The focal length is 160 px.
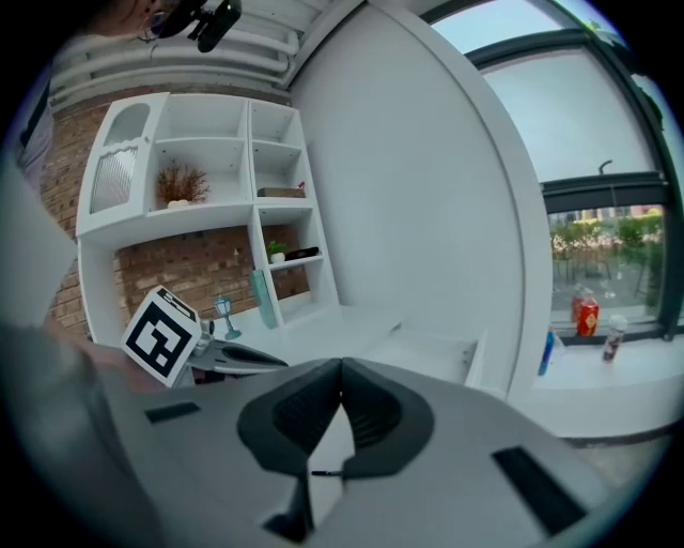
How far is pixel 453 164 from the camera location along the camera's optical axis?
0.421 m

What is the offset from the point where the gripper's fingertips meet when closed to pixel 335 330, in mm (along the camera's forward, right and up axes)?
(411, -23, -131)

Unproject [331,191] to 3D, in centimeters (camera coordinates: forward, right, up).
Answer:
(81.7, -6.6, 45.3)

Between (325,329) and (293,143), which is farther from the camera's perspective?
(293,143)

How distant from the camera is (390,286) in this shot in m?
0.704

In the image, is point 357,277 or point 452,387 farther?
point 357,277

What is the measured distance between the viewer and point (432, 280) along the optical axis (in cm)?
57.2

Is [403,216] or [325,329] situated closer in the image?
[325,329]

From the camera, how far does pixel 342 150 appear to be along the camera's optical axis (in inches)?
27.78

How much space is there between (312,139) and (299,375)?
46.25 inches

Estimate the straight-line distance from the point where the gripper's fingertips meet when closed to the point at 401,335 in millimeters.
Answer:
458

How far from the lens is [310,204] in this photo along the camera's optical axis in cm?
71.4

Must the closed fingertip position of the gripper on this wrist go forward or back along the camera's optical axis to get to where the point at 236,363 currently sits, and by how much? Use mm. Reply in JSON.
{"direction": "forward", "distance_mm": 42}

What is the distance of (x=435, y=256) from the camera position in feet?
1.793

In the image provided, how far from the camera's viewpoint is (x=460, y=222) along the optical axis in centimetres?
46.2

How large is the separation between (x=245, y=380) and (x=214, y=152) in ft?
2.963

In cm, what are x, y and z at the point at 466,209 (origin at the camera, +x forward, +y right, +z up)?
(43.7, 40.5, 21.6)

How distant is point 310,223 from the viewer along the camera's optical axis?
0.759m

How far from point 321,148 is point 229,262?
0.819m

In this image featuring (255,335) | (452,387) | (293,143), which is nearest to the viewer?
(452,387)

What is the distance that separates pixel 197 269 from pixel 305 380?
88.8cm

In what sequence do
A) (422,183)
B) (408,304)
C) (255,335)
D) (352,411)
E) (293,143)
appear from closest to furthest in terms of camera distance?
(352,411), (422,183), (255,335), (408,304), (293,143)

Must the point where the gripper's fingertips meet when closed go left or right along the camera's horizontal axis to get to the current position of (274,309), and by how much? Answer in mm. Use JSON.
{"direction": "left", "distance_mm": 273}

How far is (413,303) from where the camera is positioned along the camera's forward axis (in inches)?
25.36

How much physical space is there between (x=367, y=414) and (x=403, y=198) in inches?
26.20

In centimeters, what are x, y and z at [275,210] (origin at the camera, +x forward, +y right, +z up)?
(62.8, -29.2, 27.3)

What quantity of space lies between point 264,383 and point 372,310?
58.8cm
